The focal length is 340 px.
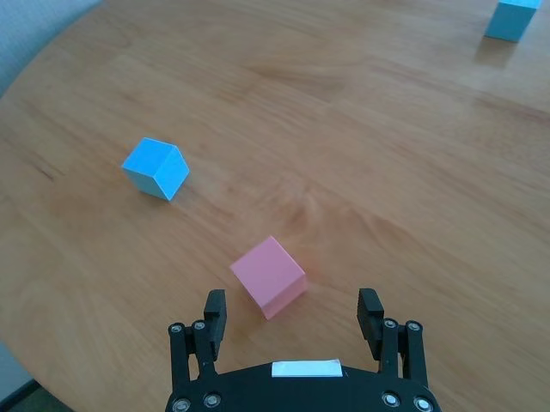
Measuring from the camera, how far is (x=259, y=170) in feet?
0.856

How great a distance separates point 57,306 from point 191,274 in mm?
91

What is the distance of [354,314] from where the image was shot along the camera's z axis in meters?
0.197

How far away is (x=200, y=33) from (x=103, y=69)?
11.2 centimetres

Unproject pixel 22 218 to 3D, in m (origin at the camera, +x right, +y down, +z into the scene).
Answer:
(-0.196, 0.007, 0.263)

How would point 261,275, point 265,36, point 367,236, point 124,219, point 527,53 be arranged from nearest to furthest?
point 261,275
point 367,236
point 124,219
point 527,53
point 265,36

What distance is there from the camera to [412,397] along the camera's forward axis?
0.095 metres

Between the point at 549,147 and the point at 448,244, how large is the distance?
0.115 meters

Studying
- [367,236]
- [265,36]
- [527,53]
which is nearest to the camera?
[367,236]

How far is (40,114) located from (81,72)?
65 mm

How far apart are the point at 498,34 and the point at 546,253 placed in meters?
0.217

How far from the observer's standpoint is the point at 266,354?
191mm

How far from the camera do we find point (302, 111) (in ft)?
0.949

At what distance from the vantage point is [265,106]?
0.975ft

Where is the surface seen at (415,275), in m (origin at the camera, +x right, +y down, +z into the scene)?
(0.088, 0.040, 0.205)

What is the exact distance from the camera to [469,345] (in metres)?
0.182

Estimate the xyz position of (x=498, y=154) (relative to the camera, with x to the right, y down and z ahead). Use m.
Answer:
(0.165, -0.040, 0.243)

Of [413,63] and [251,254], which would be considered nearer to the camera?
[251,254]

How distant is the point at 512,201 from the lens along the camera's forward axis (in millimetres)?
223

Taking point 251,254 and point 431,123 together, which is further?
point 431,123

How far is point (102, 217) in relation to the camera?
25.5 cm

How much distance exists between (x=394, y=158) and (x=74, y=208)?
25.0 cm

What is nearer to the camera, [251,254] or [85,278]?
[251,254]
